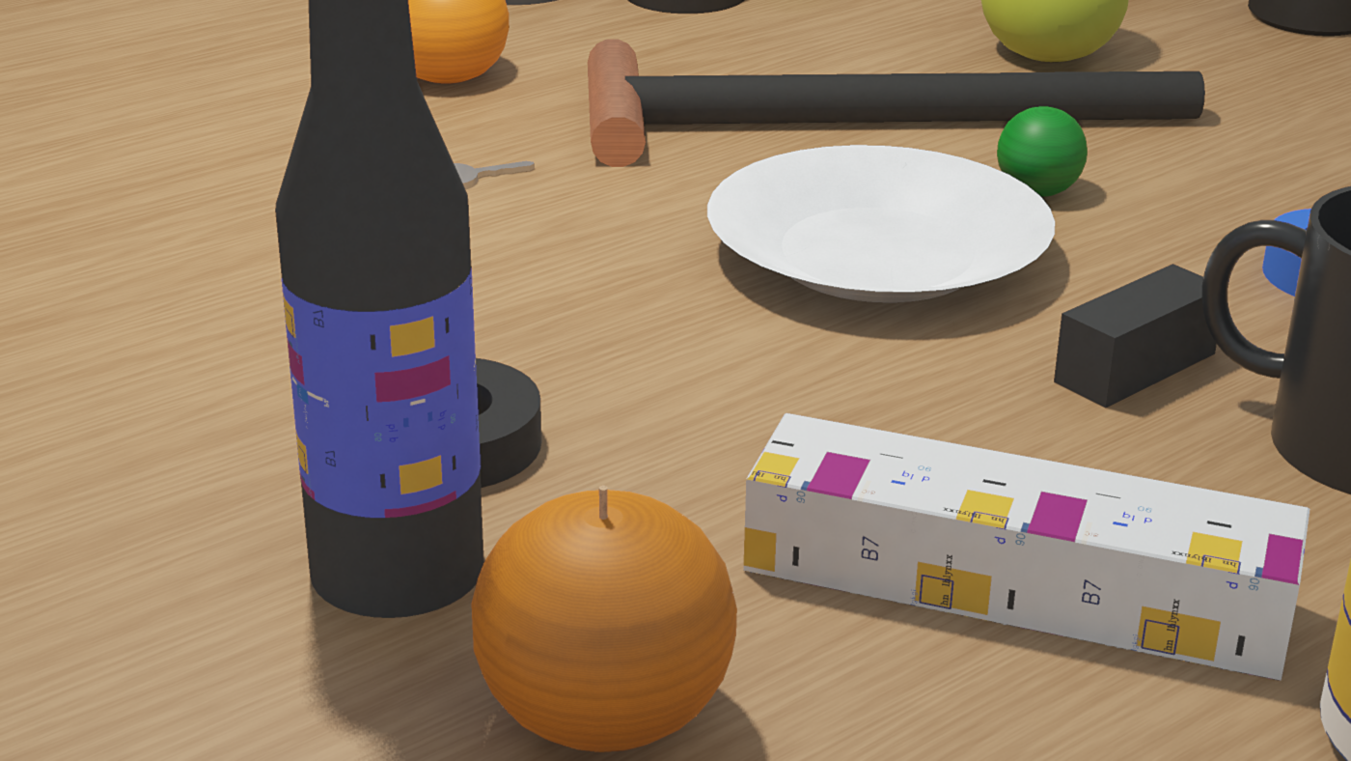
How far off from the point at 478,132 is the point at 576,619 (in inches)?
20.04

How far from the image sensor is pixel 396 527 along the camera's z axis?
2.168 feet

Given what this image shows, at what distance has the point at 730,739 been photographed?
0.626 meters

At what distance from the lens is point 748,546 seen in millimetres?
697

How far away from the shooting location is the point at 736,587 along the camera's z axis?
695mm

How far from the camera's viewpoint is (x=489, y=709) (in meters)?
0.637

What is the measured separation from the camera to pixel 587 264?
2.990ft

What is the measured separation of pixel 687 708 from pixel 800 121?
511 millimetres

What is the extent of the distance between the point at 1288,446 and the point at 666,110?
1.292ft

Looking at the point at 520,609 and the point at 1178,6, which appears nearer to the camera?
the point at 520,609

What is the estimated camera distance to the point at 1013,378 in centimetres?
82.5

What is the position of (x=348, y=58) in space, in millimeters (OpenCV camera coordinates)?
(-96, -94, 597)

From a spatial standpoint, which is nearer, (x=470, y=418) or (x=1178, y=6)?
(x=470, y=418)

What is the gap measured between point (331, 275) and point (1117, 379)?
1.102 feet

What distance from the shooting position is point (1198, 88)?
105.0 centimetres

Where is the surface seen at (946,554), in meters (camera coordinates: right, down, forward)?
(0.089, 0.058, 0.672)

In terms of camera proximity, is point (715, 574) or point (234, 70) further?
point (234, 70)

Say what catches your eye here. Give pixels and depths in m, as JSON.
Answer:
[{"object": "mug", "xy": [1312, 336], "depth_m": 0.743}, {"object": "plate", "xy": [880, 221], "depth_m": 0.944}]
